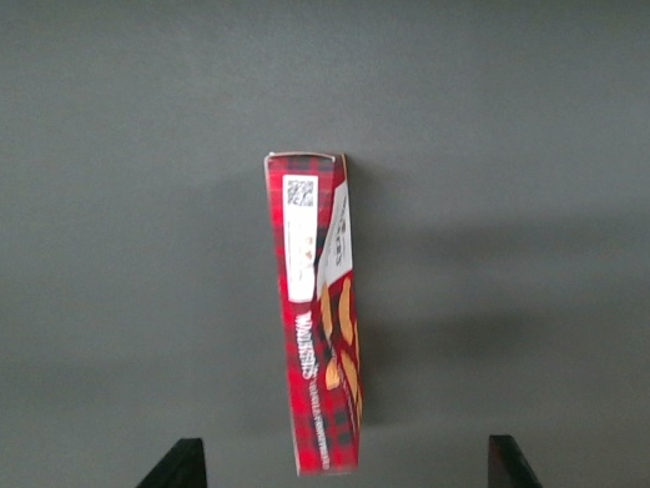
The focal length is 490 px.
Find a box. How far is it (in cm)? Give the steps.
Pixel: (316, 317)
Opposite edges: (304, 153), (330, 471)
Size in pixels = √((330 − 304)² + (471 − 153)²) = 319 px
Real size ≈ 20.8 cm
Depth = focal length × real size / size in pixels = 490 × 20.8 / 319 = 31.9 cm
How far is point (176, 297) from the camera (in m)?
0.400
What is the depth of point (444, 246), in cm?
38.9
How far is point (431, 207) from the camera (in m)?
0.381
